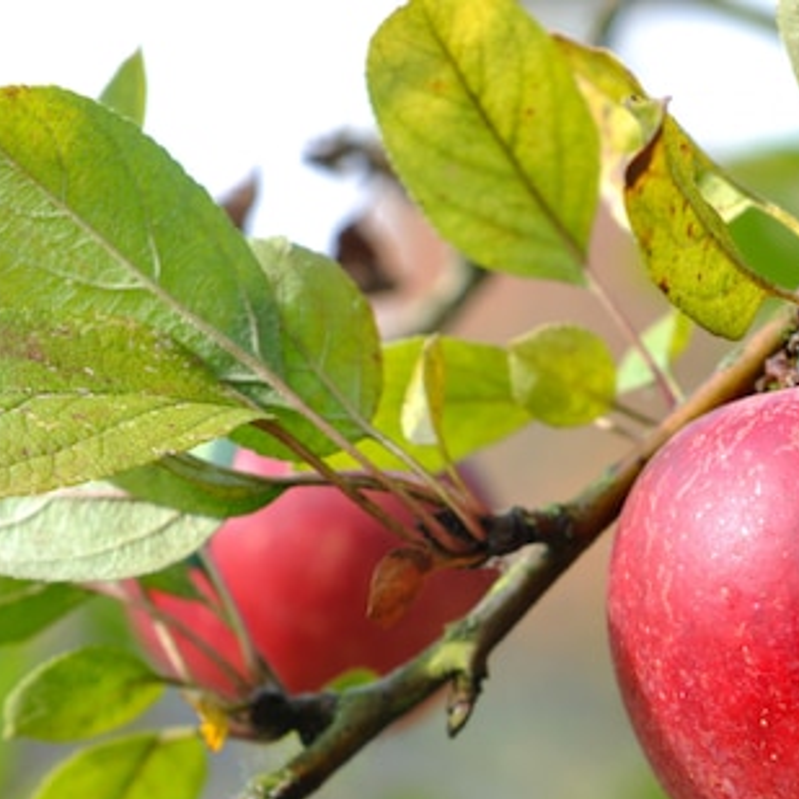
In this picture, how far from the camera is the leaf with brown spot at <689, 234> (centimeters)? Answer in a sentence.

The camera is separated from the leaf with brown spot at <689, 234> by 37.3 cm.

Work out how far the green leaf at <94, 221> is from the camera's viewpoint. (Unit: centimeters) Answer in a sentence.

Measured from the camera, the green leaf at <94, 221> is 39.3 cm away.

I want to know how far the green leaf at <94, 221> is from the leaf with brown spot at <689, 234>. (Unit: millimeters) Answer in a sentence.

The direct distance between the green leaf at <94, 221> and the leaf with brown spot at <689, 234> works out to 82 mm.

